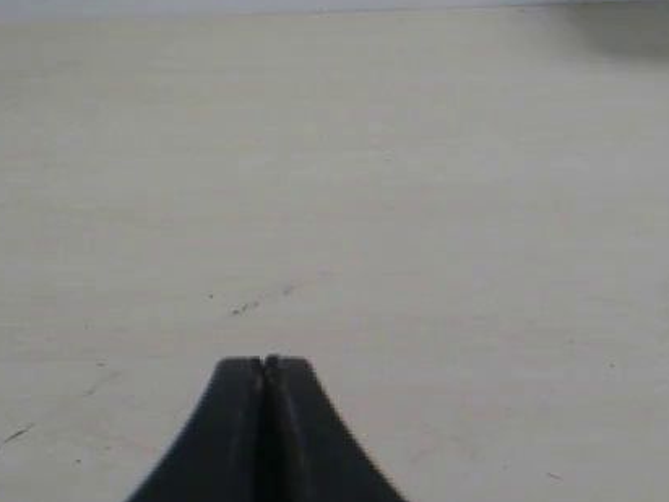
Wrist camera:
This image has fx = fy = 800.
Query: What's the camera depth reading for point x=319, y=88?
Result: About 54.5 cm.
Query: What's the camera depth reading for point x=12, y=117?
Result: About 50.9 cm.
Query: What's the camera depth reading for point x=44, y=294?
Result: About 38.0 cm.
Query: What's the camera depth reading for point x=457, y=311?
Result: About 37.9 cm.
